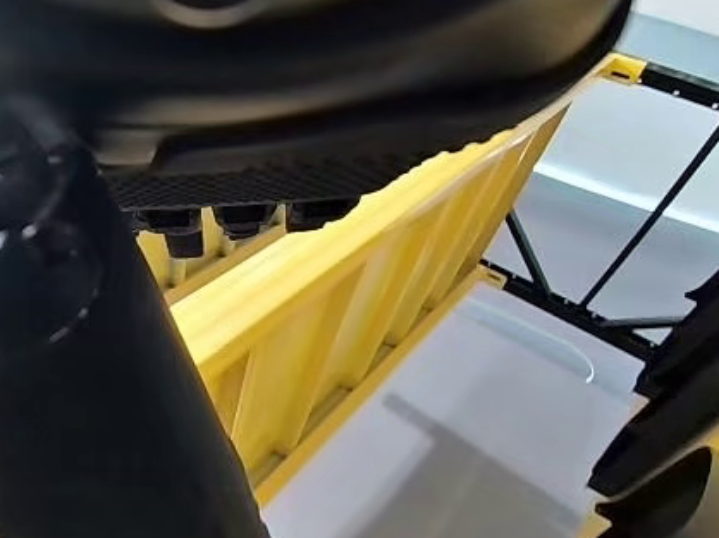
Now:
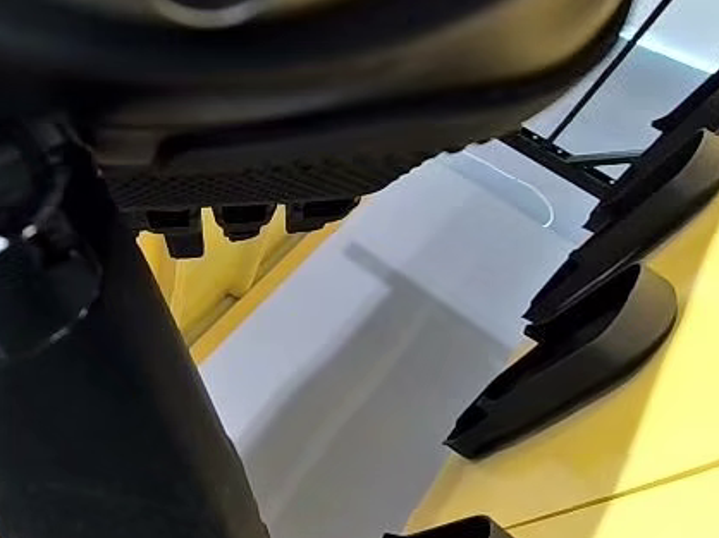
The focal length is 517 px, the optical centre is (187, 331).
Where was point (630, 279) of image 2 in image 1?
[703, 465]
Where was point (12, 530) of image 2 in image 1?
on the gripper
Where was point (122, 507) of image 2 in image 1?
on the gripper
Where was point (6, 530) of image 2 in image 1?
on the gripper
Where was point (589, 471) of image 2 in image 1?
out of view
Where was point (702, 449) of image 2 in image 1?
out of view
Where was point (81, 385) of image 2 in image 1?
on the gripper
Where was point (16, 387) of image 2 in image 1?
on the gripper
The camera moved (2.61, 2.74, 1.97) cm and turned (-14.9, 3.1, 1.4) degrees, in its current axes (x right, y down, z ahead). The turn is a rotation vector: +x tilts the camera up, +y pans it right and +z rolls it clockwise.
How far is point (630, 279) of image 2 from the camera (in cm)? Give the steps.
Match in image 1: (703, 465)
Lens distortion: small
Without the rotation = (703, 465) rotated by (14.9, -3.1, -1.4) degrees = (638, 313)
Disparity in y = 313 - 279 = 34 px
Pixels from centre = 313 - 331 = -18 px
Depth = (focal length · move down - pixels from centre · move ahead) / disparity = (517 · 2.74 - (-18) · 1.97) / 34 = (1416.58 - (-35.46)) / 34 = 1452.04 / 34 = 42.7 cm
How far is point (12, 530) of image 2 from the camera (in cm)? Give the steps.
Match in image 1: it moves with the camera, so can't triangulate
Depth by eye ≈ 7.0 cm
